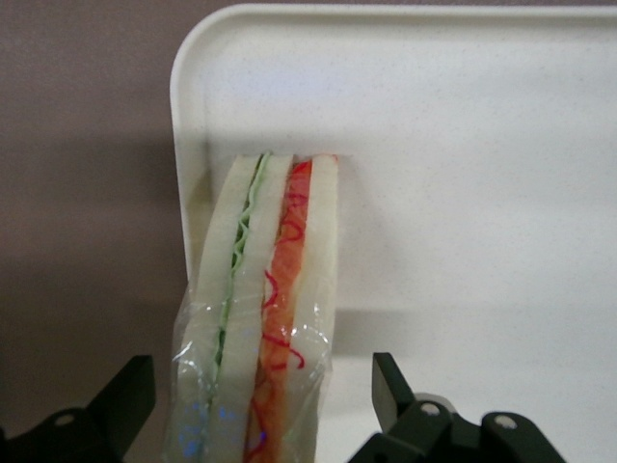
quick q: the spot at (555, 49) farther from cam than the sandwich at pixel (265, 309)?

yep

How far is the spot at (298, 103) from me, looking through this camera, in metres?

about 0.161m

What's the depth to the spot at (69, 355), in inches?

about 8.7in

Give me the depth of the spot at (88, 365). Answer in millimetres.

about 221mm

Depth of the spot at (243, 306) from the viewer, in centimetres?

about 12.2cm

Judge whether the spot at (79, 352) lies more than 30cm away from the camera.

nope

